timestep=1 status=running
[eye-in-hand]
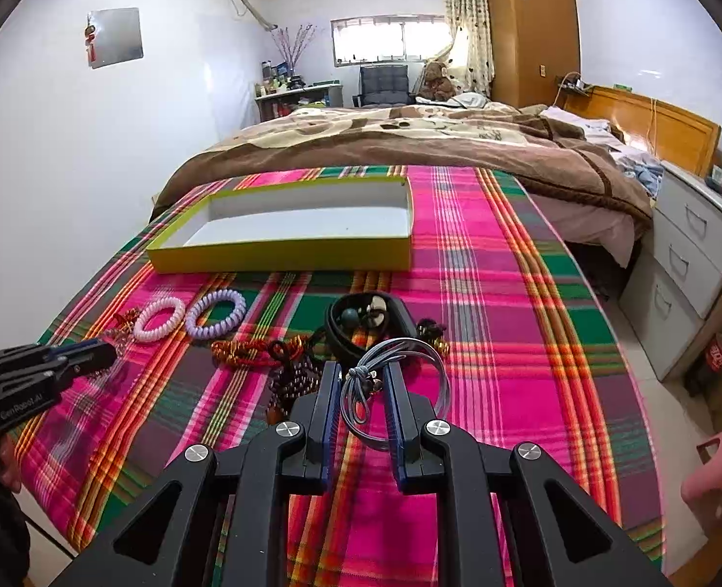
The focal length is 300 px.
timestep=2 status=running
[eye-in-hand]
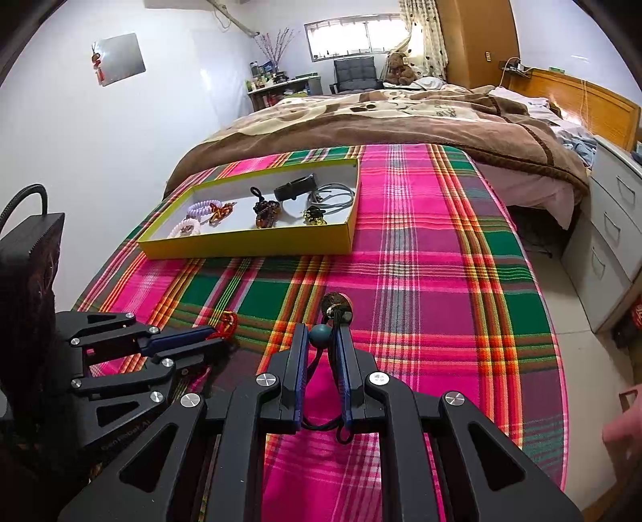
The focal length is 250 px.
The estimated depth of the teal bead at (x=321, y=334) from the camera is 0.119 meters.
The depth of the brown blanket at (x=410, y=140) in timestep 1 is 0.868 meters.
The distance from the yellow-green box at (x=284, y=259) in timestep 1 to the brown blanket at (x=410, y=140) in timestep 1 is 0.806 meters.
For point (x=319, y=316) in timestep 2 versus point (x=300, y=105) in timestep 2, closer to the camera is point (x=319, y=316) in timestep 2.
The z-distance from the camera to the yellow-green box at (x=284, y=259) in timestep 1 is 0.250 meters.
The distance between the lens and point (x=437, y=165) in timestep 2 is 0.313 meters.
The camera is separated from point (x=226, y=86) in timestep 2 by 1.836 meters.
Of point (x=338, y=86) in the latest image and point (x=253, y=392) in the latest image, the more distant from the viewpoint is point (x=338, y=86) in the latest image.
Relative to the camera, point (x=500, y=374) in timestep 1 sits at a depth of 0.162 meters.
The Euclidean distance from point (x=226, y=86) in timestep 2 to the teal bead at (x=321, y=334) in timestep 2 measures 2.693 meters.
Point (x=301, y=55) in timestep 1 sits 2.273 meters from the camera.
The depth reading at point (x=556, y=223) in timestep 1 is 0.701 meters.
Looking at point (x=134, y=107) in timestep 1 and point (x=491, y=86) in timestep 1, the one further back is point (x=491, y=86) in timestep 1.
